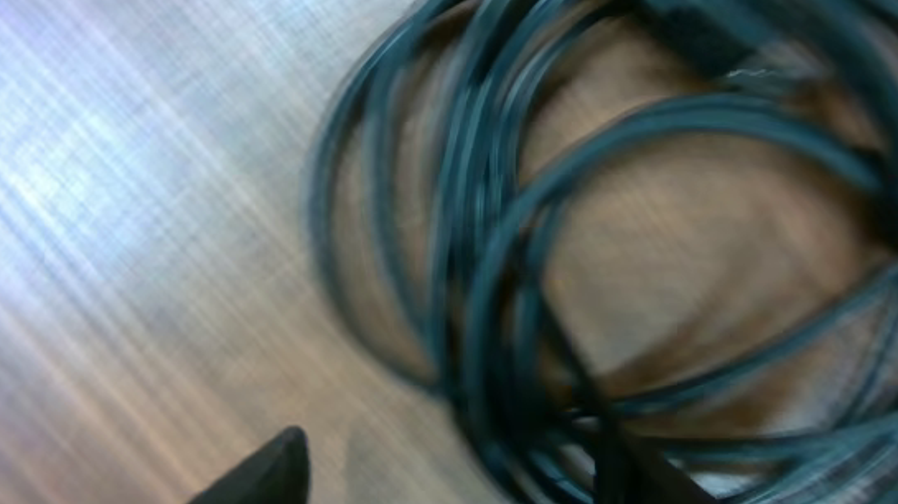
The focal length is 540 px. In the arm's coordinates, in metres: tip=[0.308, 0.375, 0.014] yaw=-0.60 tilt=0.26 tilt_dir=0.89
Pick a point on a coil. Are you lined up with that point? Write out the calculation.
Coil: pixel (631, 211)
Spot straight below the gripper: (458, 410)
Offset right in the image ~ 0.035 m
Offset up in the image ~ 0.041 m
Image right, in the arm's axes = (cos(yaw), sin(yaw)) = (cos(-0.60), sin(-0.60)) = (0.825, -0.565)
Image up, in the arm's axes = (-sin(yaw), cos(yaw)) = (0.565, 0.825)
Move = offset right * image right + offset up * image up = 0.035 * (0.825, -0.565) + 0.041 * (0.565, 0.825) = (0.052, 0.014) m
Target = tip + move = (0.308, 0.375) + (0.052, 0.014) = (0.360, 0.389) m
Distance to move = sqrt(0.052**2 + 0.014**2) = 0.054 m
Lined up (within 0.02 m)? 0.054 >= 0.02, so no
